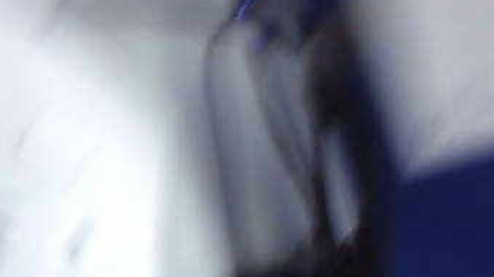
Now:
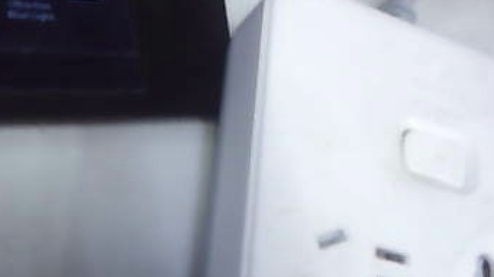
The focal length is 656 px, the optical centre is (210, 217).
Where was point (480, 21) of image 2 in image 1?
[129, 61]
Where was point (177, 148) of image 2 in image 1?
out of view
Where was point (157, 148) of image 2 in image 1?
out of view
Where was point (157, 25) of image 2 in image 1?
out of view
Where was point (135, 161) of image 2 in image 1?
out of view
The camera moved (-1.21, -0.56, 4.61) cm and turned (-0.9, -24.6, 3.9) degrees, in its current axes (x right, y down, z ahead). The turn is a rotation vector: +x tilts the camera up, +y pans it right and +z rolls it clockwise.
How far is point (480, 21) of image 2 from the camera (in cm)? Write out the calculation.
Match in image 1: (129, 61)
Lens distortion: small
Corrected for the turn = (129, 61) rotated by (0.9, 24.6, -3.9) degrees = (406, 40)
Disparity in x = 406 − 480 = -74 px
Pixels from centre = 406 − 210 = 196 px
Depth = (focal length × move right − pixels from centre × move ahead) / disparity = (656 × (-1.21) − 196 × 4.61) / (-74) = (-793.76 − 903.56) / (-74) = -1697.32 / (-74) = 22.9 cm
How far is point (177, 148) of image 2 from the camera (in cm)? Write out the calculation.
Match in image 1: out of view, so can't triangulate
Estimated depth ≈ 16.6 cm
